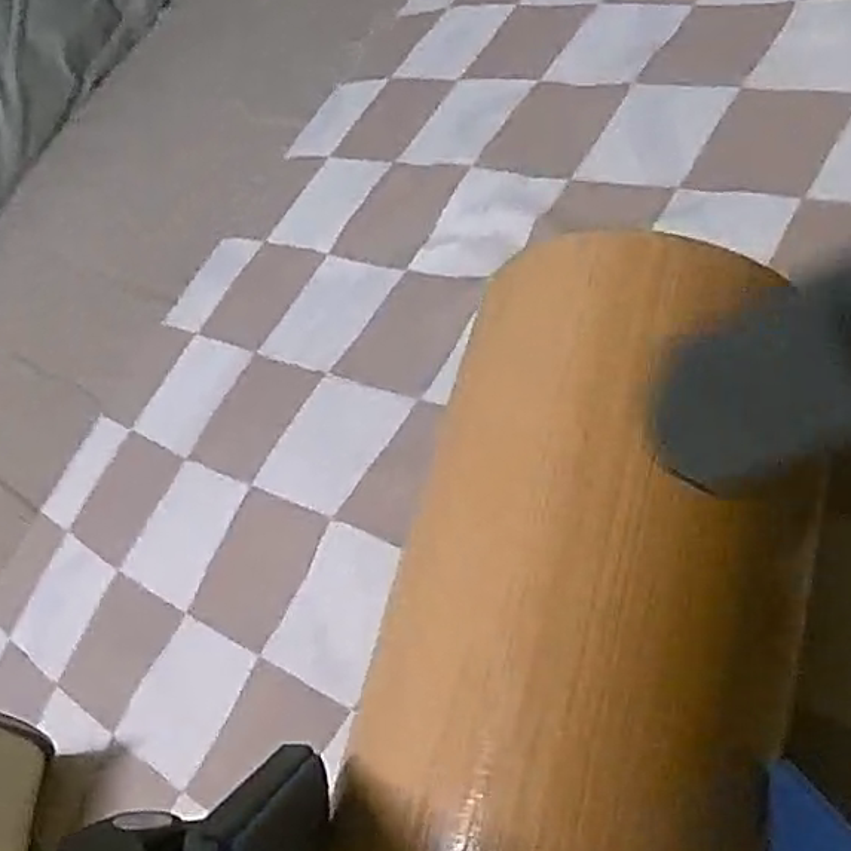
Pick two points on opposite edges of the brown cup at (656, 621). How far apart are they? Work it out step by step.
True size ~ 6.2 cm
Edge pixels: (400, 567), (797, 652)
Size in the image = sqrt((797 - 400)**2 + (652 - 567)**2) = 406 px
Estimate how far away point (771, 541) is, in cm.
16.5
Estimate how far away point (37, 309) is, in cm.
66.3
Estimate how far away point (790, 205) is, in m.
0.270
